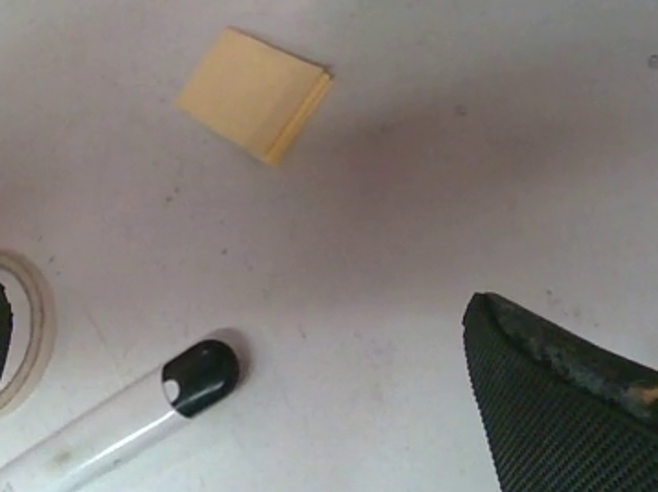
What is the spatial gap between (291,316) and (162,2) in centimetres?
20.2

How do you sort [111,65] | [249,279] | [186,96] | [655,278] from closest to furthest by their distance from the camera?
[655,278]
[249,279]
[186,96]
[111,65]

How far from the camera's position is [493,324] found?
14.0 centimetres

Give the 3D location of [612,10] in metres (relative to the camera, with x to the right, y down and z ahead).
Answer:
(0.119, -0.100, 0.318)

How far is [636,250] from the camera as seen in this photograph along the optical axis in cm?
29.0

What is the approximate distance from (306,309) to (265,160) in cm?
7.5

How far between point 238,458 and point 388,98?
17.6 centimetres

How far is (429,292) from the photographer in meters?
0.31

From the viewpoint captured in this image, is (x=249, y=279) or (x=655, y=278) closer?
(x=655, y=278)

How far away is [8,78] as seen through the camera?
0.43 m

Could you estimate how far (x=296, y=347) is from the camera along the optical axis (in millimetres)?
322

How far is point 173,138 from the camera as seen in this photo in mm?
374

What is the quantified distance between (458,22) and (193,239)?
0.16 metres

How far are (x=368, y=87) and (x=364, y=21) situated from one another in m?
0.04

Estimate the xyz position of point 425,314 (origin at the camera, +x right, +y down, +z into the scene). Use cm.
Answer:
(3.9, 2.8, 30.8)

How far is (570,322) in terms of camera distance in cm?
29.0

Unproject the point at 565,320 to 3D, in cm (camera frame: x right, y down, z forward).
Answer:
(8.9, 2.8, 29.1)

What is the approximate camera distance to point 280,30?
1.216 feet

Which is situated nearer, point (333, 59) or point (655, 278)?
point (655, 278)

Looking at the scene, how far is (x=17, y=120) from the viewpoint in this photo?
0.41 meters

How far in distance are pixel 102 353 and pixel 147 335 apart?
1.07 inches

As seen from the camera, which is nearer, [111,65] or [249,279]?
[249,279]

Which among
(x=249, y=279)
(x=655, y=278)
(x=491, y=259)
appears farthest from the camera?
(x=249, y=279)
